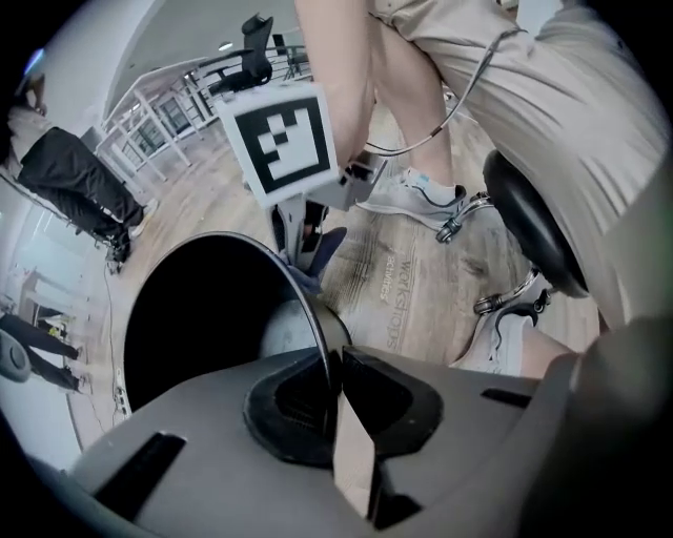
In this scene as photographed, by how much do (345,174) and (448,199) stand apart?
0.31 metres

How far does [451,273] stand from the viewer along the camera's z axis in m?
0.33

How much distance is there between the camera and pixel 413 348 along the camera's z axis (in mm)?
277

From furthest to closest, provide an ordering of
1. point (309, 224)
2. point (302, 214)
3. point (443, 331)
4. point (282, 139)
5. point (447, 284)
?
point (447, 284), point (443, 331), point (309, 224), point (302, 214), point (282, 139)

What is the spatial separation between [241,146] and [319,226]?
106 millimetres

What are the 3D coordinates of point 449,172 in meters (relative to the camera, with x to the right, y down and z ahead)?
(0.238, -0.205, 0.270)

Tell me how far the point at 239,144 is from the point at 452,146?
0.92 metres

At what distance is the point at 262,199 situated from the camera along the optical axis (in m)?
0.10

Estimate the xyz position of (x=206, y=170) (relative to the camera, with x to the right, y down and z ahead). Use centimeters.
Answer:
(-79.1, -58.6, 70.0)

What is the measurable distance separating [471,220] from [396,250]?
0.28 m

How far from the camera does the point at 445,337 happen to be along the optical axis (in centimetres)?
27.6

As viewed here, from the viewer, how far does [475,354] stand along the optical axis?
7.79 inches

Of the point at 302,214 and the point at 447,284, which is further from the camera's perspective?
the point at 447,284

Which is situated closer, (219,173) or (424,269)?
(424,269)

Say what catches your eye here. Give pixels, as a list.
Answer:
- cloth (321, 251)

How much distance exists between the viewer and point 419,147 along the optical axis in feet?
0.83

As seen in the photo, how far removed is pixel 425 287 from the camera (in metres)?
0.32

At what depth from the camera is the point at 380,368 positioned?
0.07 metres
